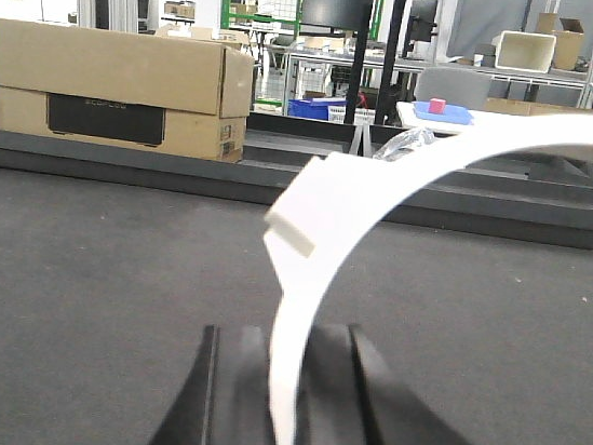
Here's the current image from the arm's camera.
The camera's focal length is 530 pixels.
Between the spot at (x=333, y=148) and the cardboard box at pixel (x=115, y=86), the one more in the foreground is the cardboard box at pixel (x=115, y=86).
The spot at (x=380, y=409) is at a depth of 8.3 cm.
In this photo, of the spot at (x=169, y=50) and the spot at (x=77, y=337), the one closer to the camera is the spot at (x=77, y=337).
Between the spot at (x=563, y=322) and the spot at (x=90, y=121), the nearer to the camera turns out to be the spot at (x=563, y=322).
